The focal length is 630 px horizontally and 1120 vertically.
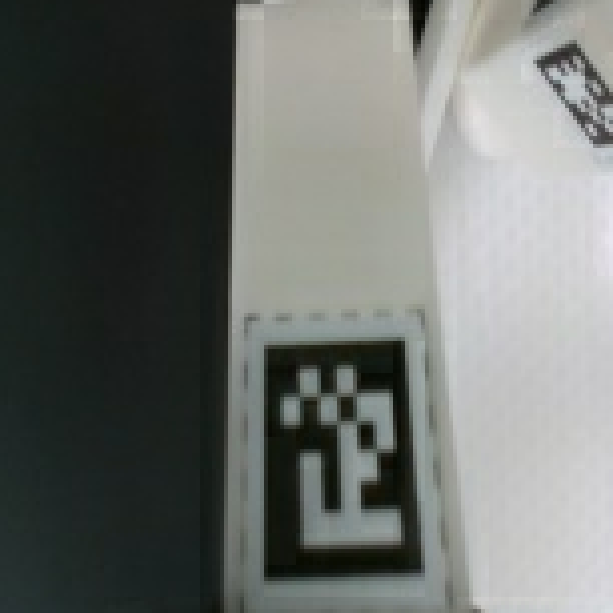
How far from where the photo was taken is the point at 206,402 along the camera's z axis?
22.4 centimetres

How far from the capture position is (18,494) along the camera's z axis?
219mm

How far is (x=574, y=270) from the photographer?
23.3cm

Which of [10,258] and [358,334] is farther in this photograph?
[10,258]

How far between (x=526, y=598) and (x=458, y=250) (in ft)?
0.256

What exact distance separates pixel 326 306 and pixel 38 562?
17.4 cm

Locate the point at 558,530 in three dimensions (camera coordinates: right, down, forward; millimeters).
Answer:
(94, 47, 236)

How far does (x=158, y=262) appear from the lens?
22.0 centimetres

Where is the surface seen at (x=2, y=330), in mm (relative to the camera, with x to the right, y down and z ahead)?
(-104, 5, 216)

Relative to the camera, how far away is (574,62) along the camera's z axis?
14.3cm

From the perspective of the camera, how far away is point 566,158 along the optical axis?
0.172 meters

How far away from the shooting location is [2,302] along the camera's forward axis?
21.6 cm

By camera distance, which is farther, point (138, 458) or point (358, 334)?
point (138, 458)

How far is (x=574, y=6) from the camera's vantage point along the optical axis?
0.439 feet

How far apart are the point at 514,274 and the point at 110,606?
160 mm

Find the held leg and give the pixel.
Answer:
(338, 254)

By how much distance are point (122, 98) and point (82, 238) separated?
0.030 m
